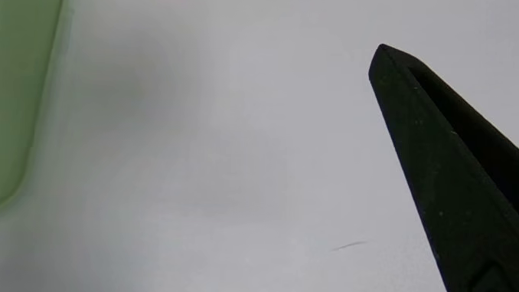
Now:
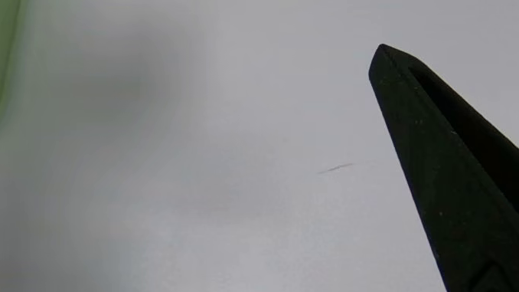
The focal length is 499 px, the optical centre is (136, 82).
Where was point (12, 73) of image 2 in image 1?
[36, 145]
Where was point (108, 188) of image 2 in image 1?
[126, 261]
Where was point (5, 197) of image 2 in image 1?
[27, 267]
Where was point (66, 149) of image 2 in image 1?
[87, 221]
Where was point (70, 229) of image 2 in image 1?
out of view
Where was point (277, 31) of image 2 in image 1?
[293, 107]
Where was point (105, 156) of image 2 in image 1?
[124, 229]
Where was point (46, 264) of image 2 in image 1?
out of view
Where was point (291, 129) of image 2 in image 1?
[306, 205]
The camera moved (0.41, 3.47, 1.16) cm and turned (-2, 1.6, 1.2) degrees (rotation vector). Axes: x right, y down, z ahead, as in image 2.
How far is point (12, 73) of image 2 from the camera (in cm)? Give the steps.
In image 1: (36, 145)
Lens distortion: small
With the camera's turn undone = (36, 145) rotated by (2, -1.6, -1.2) degrees = (23, 130)
Shift in y = 130 − 73 = 57 px
Pixels from centre = 130 − 82 = 48 px
Depth = (focal length × move down − pixels from centre × move ahead) / shift = (499 × 3.47 − 48 × 1.16) / 57 = (1731.53 − 55.68) / 57 = 1675.85 / 57 = 29.4 cm
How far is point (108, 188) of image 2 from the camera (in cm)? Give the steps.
In image 1: (126, 261)
Lens distortion: small
With the camera's turn undone = (126, 261) rotated by (2, -1.6, -1.2) degrees = (116, 242)
Shift in y = 242 − 188 = 54 px
Pixels from centre = 242 − 82 = 160 px
Depth = (focal length × move down − pixels from centre × move ahead) / shift = (499 × 3.47 − 160 × 1.16) / 54 = (1731.53 − 185.6) / 54 = 1545.93 / 54 = 28.6 cm
